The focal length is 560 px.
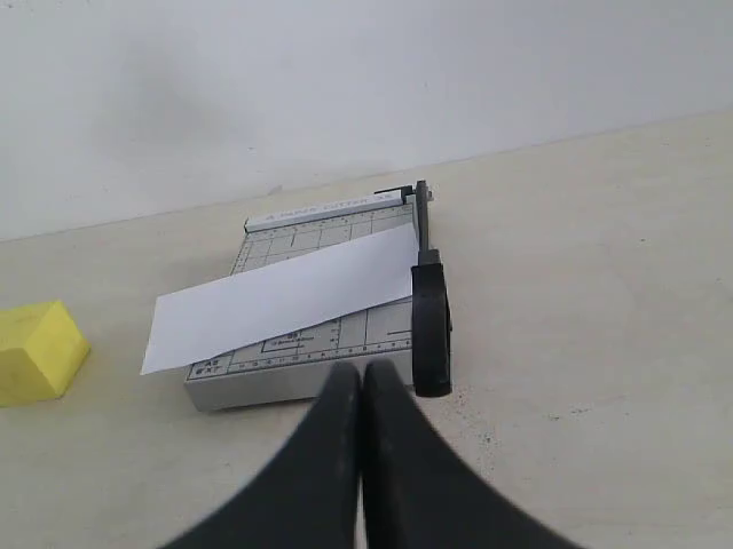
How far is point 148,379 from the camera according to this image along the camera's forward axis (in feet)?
1.552

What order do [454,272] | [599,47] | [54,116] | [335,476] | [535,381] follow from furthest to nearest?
[54,116], [599,47], [454,272], [535,381], [335,476]

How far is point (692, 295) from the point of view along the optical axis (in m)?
0.407

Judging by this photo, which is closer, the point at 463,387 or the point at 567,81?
the point at 463,387

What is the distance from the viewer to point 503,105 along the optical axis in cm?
63.1

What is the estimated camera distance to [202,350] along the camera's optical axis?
16.79 inches

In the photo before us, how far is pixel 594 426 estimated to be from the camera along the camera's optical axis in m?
0.339

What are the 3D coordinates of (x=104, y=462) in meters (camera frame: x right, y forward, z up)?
(-0.186, 0.408, -0.153)

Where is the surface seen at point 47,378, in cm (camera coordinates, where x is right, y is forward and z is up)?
(-26.3, 47.2, -10.6)

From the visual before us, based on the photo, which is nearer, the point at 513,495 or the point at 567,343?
the point at 513,495

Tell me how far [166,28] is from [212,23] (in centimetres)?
5.1

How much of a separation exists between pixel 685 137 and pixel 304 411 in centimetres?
48.1

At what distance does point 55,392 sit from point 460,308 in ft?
1.135

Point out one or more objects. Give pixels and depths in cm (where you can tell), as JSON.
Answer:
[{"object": "blade handle", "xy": [431, 329]}, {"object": "yellow cube", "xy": [38, 349], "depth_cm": 46.8}]

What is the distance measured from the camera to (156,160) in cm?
69.9

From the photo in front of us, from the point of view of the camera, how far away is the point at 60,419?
0.458 meters

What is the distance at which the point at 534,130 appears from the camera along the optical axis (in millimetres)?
646

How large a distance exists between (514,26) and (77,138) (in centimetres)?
52.1
